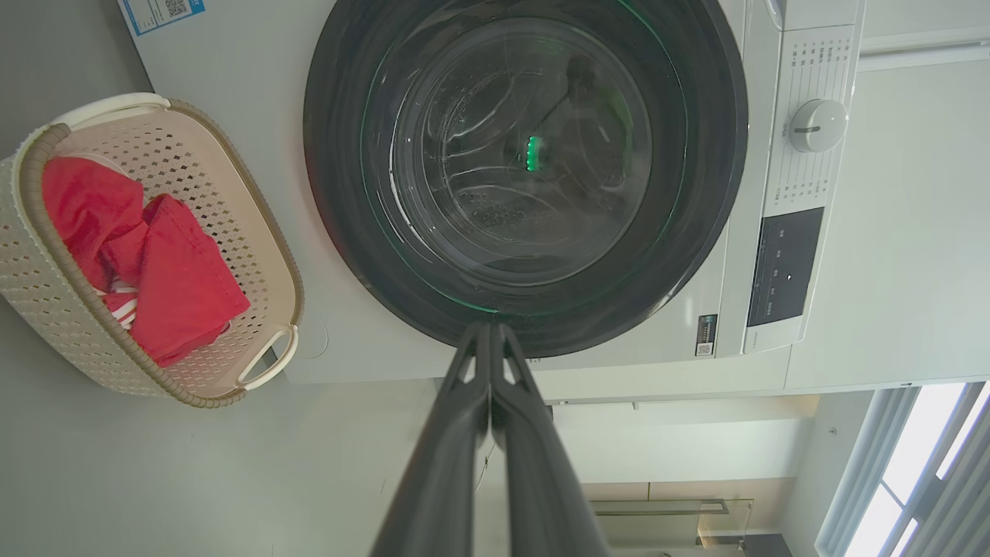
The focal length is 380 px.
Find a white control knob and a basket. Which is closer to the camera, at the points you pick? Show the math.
White control knob: at (820, 121), depth ≈ 40.4 cm
Basket: at (139, 132), depth ≈ 34.1 cm
Depths: 34.1 < 40.4
Answer: basket
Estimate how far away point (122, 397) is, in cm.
37.8
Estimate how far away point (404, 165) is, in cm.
44.7
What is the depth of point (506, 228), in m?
0.492
